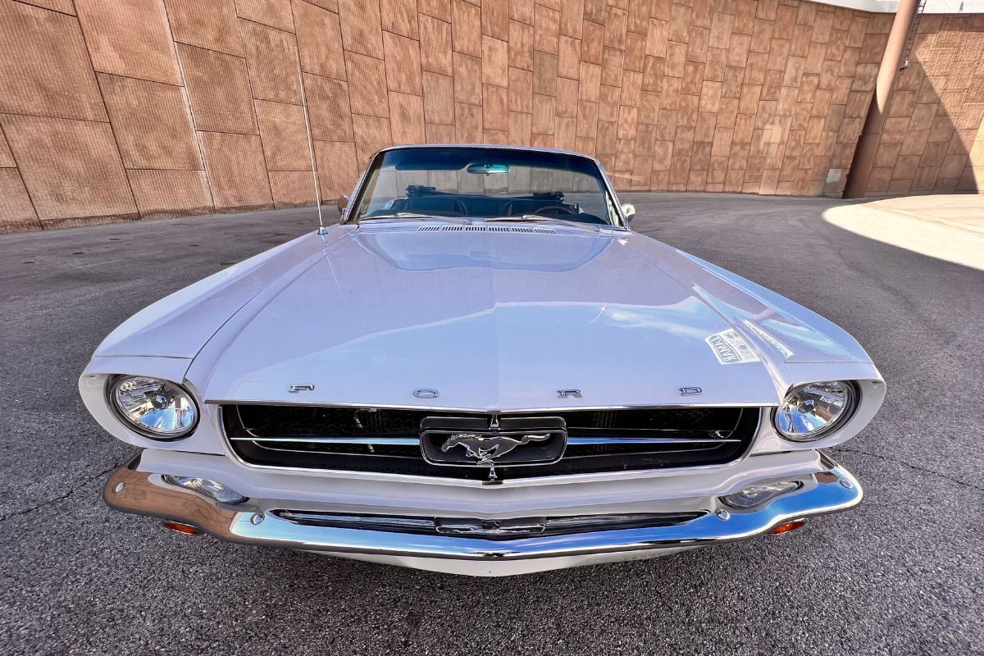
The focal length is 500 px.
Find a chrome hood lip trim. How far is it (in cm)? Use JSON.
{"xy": [507, 411], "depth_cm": 96.7}
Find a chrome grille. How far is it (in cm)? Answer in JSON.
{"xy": [403, 448], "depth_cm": 111.6}
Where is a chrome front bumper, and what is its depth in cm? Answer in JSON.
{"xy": [476, 550], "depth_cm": 103.1}
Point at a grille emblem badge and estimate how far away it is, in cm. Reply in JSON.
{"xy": [488, 444], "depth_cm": 105.5}
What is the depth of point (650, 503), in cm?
111.6
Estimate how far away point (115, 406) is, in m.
1.07
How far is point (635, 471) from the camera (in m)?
1.10
